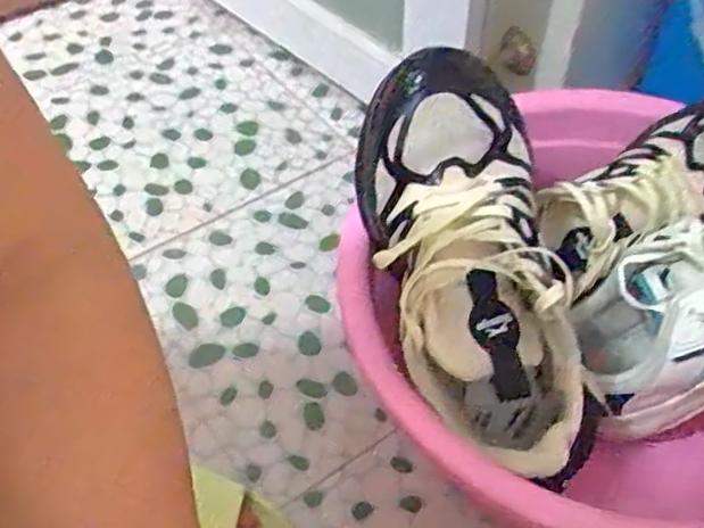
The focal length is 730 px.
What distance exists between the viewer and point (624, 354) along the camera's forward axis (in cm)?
60.9

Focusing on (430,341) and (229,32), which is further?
(229,32)

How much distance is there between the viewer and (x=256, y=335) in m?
0.68

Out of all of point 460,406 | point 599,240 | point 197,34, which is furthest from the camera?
point 197,34

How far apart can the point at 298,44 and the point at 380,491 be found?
0.57 meters

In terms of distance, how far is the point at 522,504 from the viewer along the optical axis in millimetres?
412

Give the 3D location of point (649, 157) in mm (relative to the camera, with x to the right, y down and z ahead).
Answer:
(229, -82, 565)

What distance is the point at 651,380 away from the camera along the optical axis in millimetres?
510

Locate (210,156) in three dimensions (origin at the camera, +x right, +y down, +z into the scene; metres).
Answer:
(-0.162, -0.123, 0.844)

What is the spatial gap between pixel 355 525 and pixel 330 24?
1.818 feet

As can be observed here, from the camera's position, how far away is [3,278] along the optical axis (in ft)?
0.82

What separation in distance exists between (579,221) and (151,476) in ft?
1.32

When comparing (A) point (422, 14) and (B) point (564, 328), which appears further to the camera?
(A) point (422, 14)

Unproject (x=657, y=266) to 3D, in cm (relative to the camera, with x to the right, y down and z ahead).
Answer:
(22.1, 0.2, 53.1)

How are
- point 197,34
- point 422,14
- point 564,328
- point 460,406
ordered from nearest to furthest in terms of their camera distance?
point 564,328 → point 460,406 → point 197,34 → point 422,14

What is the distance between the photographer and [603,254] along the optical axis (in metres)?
0.55

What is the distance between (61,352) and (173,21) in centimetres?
85.8

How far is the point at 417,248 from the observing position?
0.46 metres

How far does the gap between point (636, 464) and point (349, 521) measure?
25.1cm

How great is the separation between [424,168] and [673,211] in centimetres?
21.1

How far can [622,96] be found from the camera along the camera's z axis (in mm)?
645

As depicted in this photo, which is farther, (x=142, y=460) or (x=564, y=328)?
(x=564, y=328)

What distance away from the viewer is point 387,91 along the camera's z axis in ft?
1.59
